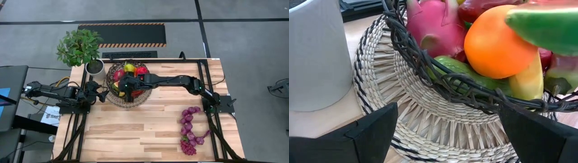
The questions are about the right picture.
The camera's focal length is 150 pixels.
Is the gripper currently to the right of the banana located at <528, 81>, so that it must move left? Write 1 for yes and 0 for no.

0

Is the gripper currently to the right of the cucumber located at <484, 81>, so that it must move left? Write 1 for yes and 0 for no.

0

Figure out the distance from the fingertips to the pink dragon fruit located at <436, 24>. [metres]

0.108 metres

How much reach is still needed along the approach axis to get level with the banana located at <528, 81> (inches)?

2.1 inches

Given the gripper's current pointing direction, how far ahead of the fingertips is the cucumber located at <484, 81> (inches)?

2.4 inches

